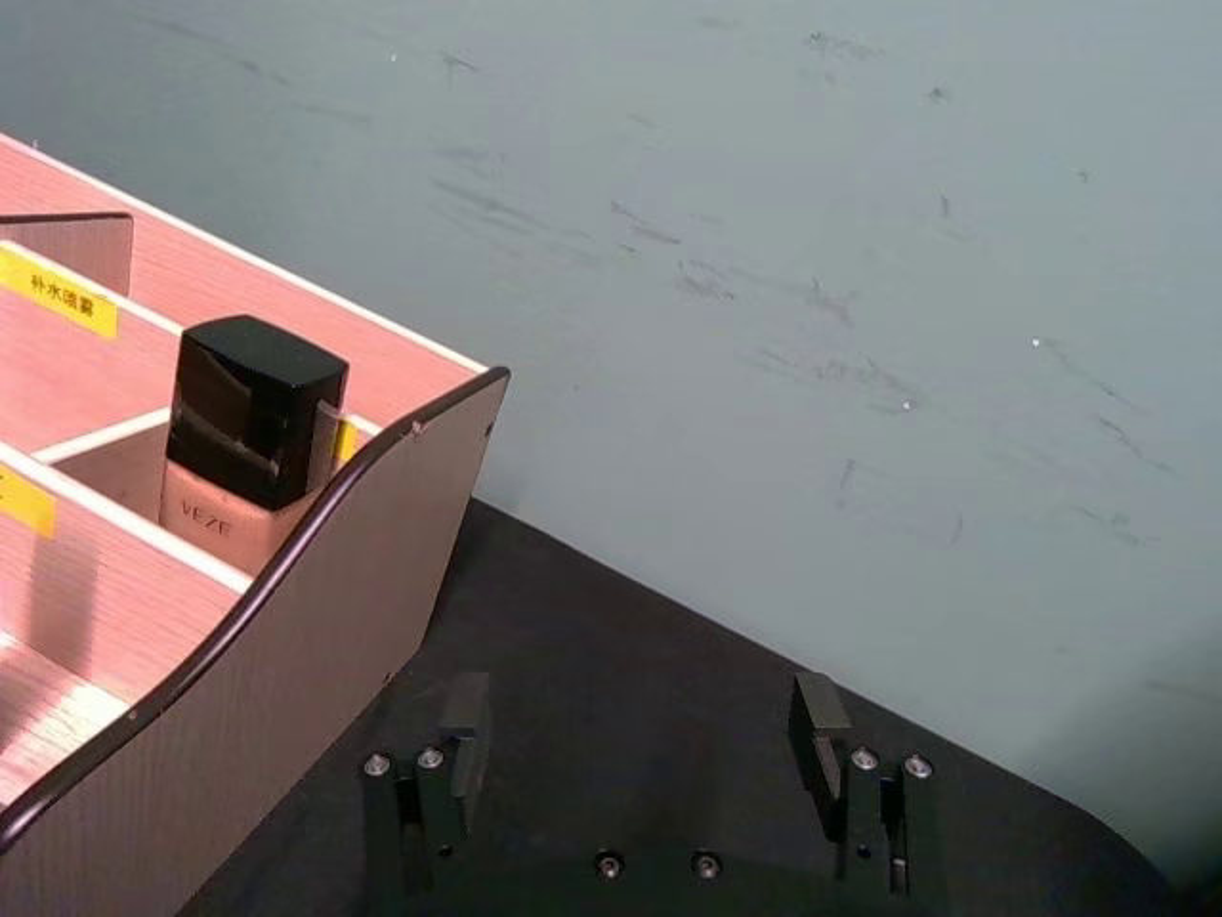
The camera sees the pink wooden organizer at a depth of 6 inches.
